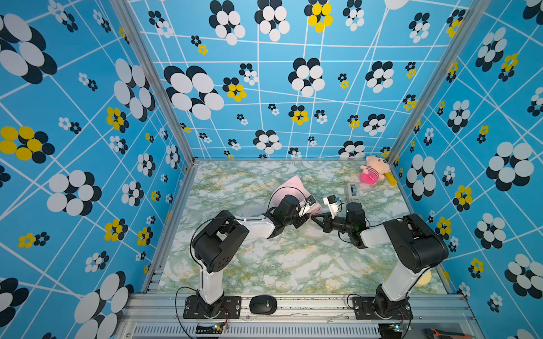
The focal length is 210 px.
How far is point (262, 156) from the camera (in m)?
1.261
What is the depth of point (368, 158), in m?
1.152
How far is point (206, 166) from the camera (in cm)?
120.2
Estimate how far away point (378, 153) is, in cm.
123.4
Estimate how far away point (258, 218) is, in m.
0.652
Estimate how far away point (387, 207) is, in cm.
102.3
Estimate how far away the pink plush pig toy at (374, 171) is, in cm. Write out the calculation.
Physical span ≈ 11.6 cm
Opposite edges: (366, 163), (382, 179)
Apparent span = √((382 - 366)² + (179 - 163)²) = 23 px
Depth = focal length × physical span / apparent span = 210 × 11.6 / 23 = 105.9 cm
